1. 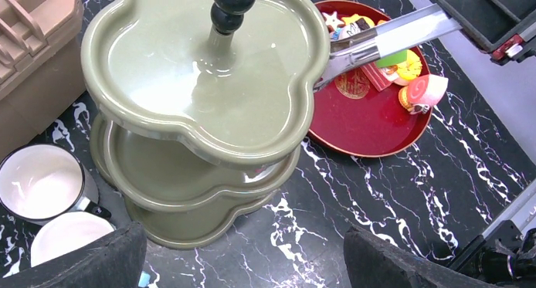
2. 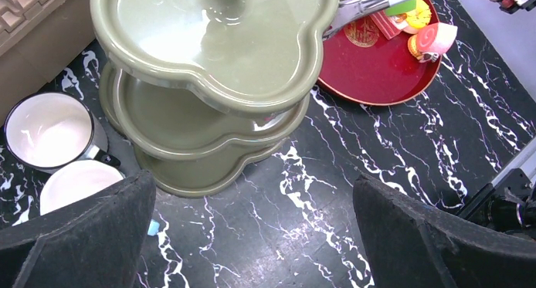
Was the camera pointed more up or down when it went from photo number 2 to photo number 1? Up.
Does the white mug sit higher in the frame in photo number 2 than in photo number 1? Yes.
